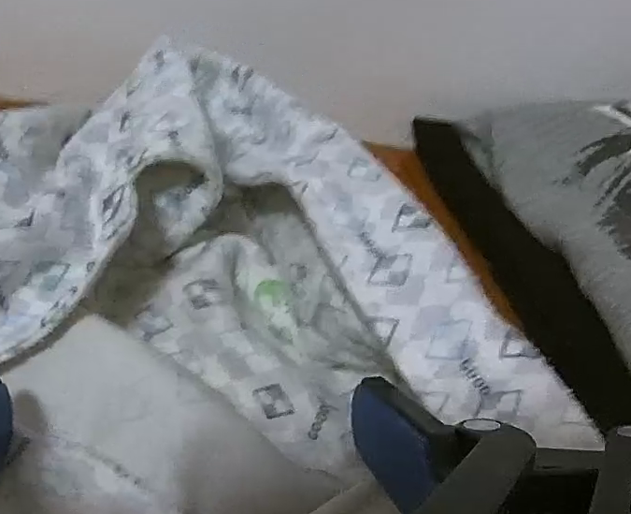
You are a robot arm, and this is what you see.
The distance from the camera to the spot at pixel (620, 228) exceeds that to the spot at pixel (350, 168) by 8.2 cm.
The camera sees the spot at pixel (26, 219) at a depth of 17.4 cm.
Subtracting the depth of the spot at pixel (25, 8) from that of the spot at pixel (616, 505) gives -19.5 cm.
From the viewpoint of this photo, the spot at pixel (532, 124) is 32.7 cm away.
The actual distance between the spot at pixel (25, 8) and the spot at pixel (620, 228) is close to 26.7 cm.
